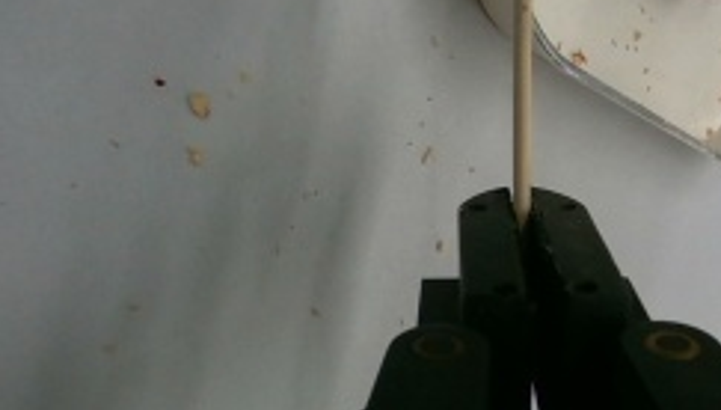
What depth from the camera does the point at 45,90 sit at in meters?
0.094

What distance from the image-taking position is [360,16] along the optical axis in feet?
0.394

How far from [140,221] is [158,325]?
0.69 inches

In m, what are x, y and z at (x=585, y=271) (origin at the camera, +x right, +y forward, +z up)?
(0.027, 0.073, -0.008)

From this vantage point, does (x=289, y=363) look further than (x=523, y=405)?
Yes

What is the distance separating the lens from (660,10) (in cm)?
17.0

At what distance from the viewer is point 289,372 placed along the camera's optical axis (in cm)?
12.6

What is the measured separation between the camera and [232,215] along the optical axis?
0.372 feet

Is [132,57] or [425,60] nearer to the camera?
[132,57]

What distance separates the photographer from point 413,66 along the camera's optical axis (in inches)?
5.08

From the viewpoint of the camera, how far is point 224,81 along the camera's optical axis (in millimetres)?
108

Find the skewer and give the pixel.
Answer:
[517,37]

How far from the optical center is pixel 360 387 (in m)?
0.137

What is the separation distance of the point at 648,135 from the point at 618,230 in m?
0.030

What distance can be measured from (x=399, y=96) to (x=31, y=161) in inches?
2.51

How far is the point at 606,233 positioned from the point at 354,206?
0.091 m

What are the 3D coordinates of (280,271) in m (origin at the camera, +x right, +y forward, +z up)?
(-0.014, 0.121, -0.012)
